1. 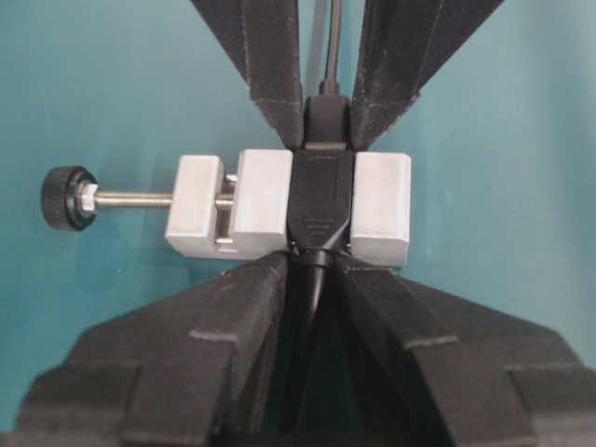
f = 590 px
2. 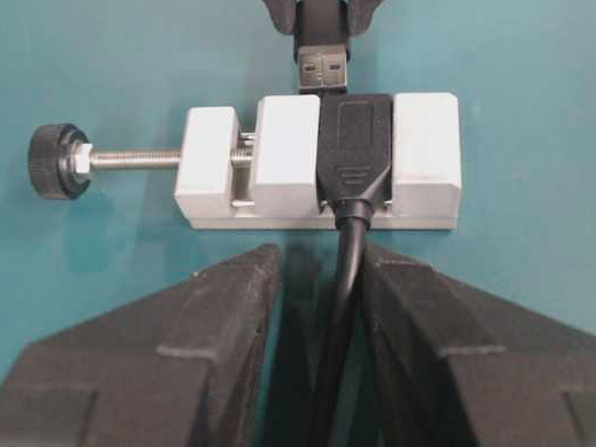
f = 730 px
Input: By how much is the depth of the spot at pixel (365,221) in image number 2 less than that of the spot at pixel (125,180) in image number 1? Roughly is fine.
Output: 3 cm
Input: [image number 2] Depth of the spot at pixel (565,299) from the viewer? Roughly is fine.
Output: 17 cm
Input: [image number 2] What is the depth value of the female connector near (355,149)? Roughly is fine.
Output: 17 cm
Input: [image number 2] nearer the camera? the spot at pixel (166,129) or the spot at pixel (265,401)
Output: the spot at pixel (265,401)
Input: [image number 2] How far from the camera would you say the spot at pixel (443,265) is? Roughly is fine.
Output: 18 cm
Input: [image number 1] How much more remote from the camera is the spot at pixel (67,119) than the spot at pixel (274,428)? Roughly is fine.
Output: 4 cm
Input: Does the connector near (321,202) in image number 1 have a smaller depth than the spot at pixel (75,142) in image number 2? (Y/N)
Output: Y
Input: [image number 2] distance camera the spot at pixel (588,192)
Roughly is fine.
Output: 18 cm
